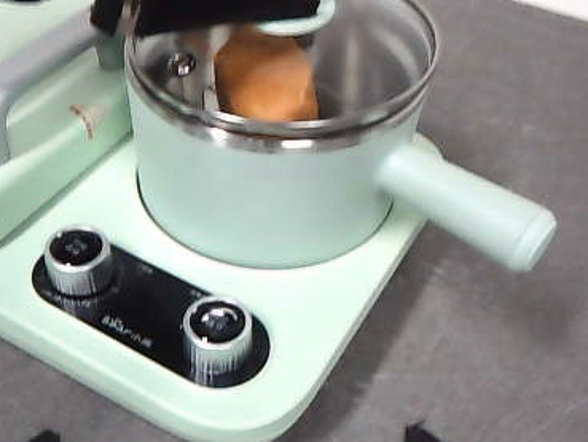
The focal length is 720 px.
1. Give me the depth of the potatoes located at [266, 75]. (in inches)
14.4
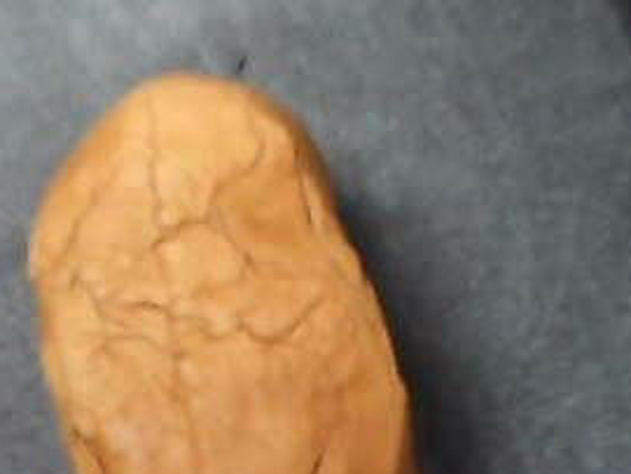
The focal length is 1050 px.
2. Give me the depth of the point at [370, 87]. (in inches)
8.2
